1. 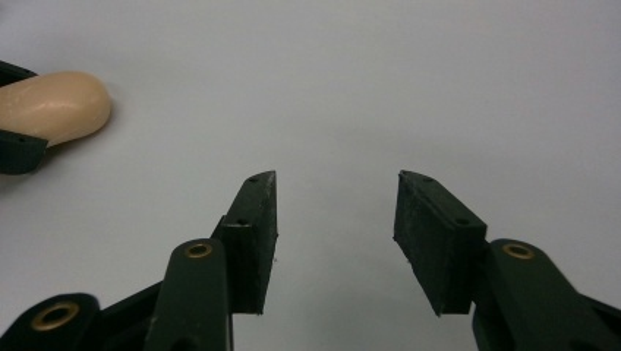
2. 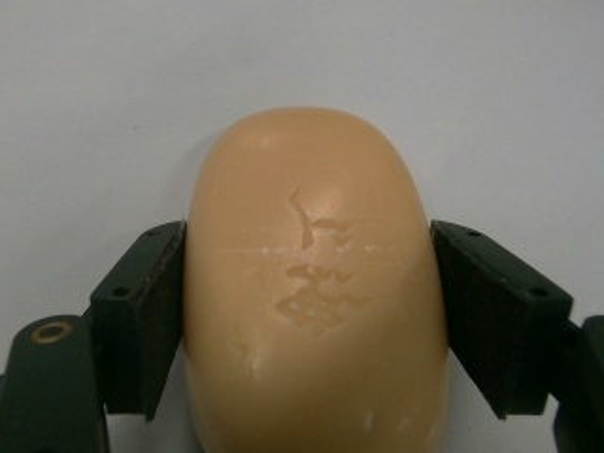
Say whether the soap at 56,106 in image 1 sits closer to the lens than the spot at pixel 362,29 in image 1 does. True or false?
True.

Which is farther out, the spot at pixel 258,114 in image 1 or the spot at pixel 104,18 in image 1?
spot at pixel 104,18 in image 1

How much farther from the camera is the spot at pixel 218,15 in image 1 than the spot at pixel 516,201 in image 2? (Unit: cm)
13.9

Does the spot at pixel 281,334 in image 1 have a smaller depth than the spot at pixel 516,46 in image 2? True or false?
True.

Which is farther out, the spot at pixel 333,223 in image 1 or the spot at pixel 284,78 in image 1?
spot at pixel 284,78 in image 1

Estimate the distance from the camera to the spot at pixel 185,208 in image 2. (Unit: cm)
11.4

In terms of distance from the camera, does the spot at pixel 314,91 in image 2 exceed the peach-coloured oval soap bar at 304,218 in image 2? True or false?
True.

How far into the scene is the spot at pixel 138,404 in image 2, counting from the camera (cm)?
6.6

